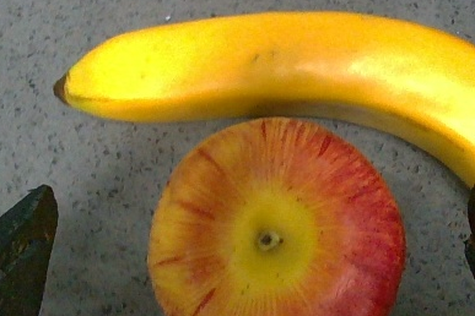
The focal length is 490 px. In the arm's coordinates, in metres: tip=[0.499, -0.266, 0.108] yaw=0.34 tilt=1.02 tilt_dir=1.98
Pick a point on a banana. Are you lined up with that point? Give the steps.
Banana: at (333, 77)
Spot straight below the gripper: (252, 211)
Error right in the picture ~ 0.026 m
Error up in the picture ~ 0.050 m
Picture right, in the arm's axes = (cos(yaw), sin(yaw)) = (cos(0.34), sin(0.34)) = (0.943, 0.333)
Picture up, in the arm's axes = (-sin(yaw), cos(yaw)) = (-0.333, 0.943)
Move = error right * picture right + error up * picture up = 0.026 * (0.943, 0.333) + 0.050 * (-0.333, 0.943) = (0.008, 0.056) m
Target = tip + move = (0.499, -0.266) + (0.008, 0.056) = (0.507, -0.210) m
Distance to move = sqrt(0.008**2 + 0.056**2) = 0.057 m
Lined up (within 0.02 m)? 0.057 >= 0.02, so no
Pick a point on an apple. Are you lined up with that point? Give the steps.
Apple: at (278, 249)
Spot straight below the gripper: (252, 211)
Error right in the picture ~ 0.006 m
Error up in the picture ~ -0.008 m
Picture right, in the arm's axes = (cos(yaw), sin(yaw)) = (cos(0.34), sin(0.34)) = (0.943, 0.333)
Picture up, in the arm's axes = (-sin(yaw), cos(yaw)) = (-0.333, 0.943)
Move = error right * picture right + error up * picture up = 0.006 * (0.943, 0.333) + (-0.008) * (-0.333, 0.943) = (0.008, -0.006) m
Target = tip + move = (0.499, -0.266) + (0.008, -0.006) = (0.507, -0.272) m
Distance to move = sqrt(0.008**2 + (-0.006)**2) = 0.010 m
Lined up (within 0.02 m)? 0.010 < 0.02, so yes
